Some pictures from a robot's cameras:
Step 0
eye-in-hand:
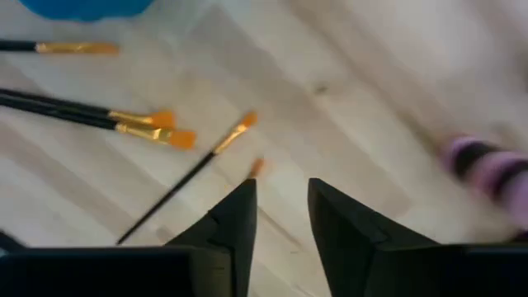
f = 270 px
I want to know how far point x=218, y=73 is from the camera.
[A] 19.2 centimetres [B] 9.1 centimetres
[A] 19.2 centimetres

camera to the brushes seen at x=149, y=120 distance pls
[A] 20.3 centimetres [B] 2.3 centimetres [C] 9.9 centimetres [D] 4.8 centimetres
[A] 20.3 centimetres

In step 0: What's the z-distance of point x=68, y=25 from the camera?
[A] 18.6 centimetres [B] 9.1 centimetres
[A] 18.6 centimetres

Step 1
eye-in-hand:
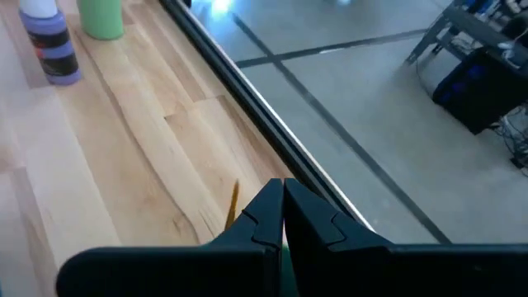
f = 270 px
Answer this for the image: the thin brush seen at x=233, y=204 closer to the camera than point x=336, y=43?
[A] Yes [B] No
[A] Yes

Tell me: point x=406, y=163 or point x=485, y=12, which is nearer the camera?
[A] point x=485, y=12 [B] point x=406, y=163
[B] point x=406, y=163

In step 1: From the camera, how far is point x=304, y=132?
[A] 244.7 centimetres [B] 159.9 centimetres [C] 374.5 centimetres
[B] 159.9 centimetres

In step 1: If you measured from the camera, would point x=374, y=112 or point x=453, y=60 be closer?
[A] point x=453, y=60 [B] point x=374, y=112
[B] point x=374, y=112

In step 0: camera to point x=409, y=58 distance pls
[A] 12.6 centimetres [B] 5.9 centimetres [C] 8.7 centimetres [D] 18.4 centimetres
[D] 18.4 centimetres

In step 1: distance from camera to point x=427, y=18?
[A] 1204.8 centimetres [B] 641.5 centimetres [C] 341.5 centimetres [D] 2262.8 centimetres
[C] 341.5 centimetres

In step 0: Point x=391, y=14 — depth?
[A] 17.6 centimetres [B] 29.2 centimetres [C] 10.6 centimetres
[A] 17.6 centimetres

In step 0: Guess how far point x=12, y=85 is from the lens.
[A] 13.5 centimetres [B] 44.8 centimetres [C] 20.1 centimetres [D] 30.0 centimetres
[C] 20.1 centimetres

